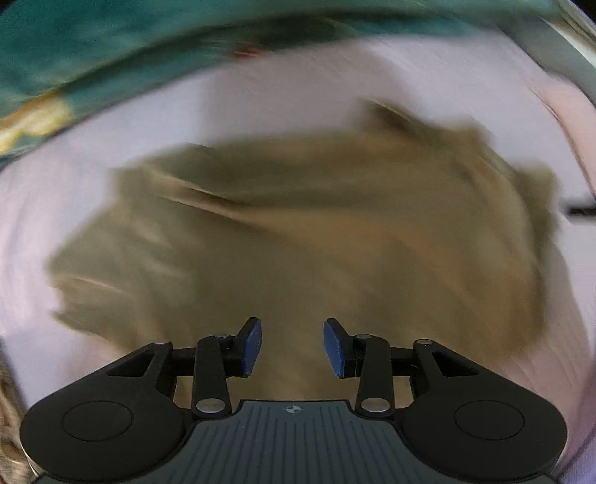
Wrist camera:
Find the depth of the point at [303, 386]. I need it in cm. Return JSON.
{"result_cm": 21.8}

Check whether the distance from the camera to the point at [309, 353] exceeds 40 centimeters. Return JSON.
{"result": false}

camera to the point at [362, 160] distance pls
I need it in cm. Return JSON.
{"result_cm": 26.1}

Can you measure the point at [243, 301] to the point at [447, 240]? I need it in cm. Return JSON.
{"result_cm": 20.3}

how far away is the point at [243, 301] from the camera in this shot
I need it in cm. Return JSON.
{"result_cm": 23.7}

